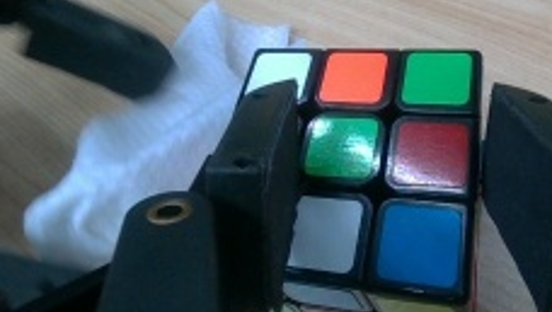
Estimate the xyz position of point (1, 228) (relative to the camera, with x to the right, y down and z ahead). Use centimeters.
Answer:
(-9.7, 2.5, 20.2)

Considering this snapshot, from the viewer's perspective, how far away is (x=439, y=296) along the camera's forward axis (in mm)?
83

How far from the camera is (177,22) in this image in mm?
232

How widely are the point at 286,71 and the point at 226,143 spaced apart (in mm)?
39

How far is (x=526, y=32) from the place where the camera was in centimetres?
17.5

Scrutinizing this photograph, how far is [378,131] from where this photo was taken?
0.097 meters

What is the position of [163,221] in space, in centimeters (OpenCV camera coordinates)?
(-1.4, 0.8, 7.2)

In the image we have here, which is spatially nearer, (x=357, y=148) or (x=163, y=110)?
(x=357, y=148)

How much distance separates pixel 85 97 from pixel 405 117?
0.164m

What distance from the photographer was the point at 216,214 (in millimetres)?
75

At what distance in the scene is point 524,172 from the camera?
8.0cm

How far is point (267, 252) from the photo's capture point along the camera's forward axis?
7.7cm

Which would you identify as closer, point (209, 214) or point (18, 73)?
point (209, 214)

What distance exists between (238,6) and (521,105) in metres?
0.162

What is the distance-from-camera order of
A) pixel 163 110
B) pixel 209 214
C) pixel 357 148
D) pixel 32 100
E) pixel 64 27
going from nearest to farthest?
pixel 209 214 < pixel 357 148 < pixel 64 27 < pixel 163 110 < pixel 32 100

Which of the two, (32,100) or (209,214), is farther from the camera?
(32,100)

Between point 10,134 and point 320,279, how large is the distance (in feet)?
0.592

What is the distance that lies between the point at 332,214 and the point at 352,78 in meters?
0.029

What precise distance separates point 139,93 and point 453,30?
0.113m

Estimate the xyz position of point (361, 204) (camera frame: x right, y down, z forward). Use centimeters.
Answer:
(1.5, 0.8, 9.3)

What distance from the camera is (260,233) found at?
75 millimetres

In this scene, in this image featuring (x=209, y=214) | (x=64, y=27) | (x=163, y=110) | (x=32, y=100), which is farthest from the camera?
(x=32, y=100)

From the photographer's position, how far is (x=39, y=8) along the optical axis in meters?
0.154
